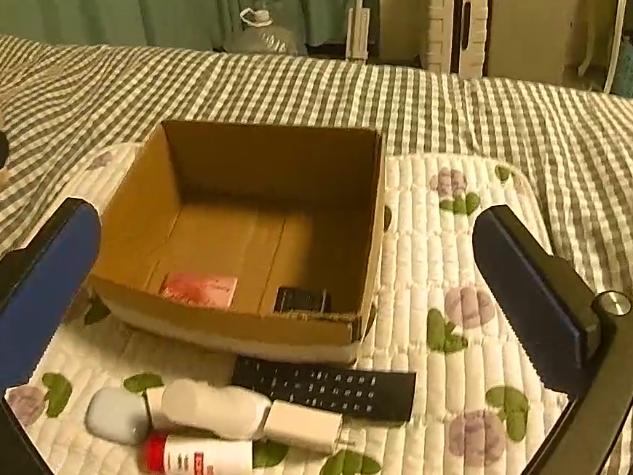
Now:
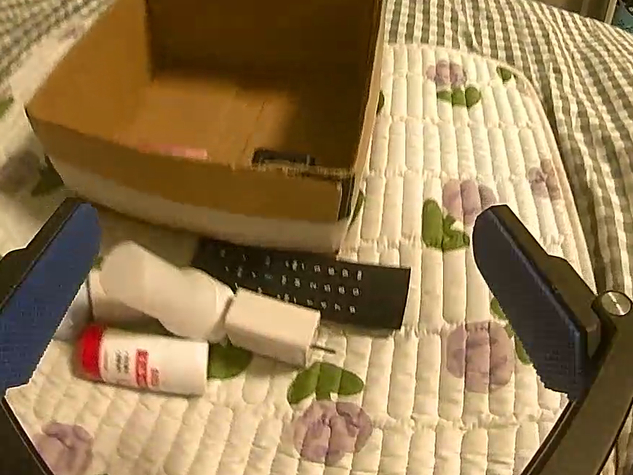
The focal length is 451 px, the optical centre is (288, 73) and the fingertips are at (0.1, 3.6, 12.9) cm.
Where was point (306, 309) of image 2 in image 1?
[330, 412]
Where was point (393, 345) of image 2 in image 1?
[404, 433]
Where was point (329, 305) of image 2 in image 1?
[350, 407]
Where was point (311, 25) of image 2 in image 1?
[321, 160]
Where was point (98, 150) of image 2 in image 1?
[144, 299]
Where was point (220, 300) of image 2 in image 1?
[259, 410]
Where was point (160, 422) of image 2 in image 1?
out of view
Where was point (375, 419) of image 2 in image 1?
out of view
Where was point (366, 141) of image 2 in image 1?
[374, 267]
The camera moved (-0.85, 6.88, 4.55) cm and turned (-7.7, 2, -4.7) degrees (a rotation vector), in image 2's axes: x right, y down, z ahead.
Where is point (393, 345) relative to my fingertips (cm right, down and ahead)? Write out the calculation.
In image 1: (404, 433)
Lens distortion: too large to triangulate
Depth by eye ≈ 23.2 cm
Right of the camera ≈ 6.4 cm
Down from the camera ≈ 16.5 cm
Offset = (right, down, depth) − fingertips = (6.4, 16.5, 23.2) − (0.1, 3.6, 12.9) = (6.3, 12.9, 10.3) cm
Between the fingers? no
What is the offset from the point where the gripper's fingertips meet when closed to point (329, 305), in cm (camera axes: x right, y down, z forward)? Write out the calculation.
In image 1: (350, 407)
Lens distortion: too large to triangulate
Depth by eye ≈ 25.1 cm
Right of the camera ≈ 2.6 cm
Down from the camera ≈ 14.3 cm
Offset = (right, down, depth) − fingertips = (2.6, 14.3, 25.1) − (0.1, 3.6, 12.9) = (2.5, 10.7, 12.2) cm
Between the fingers? no
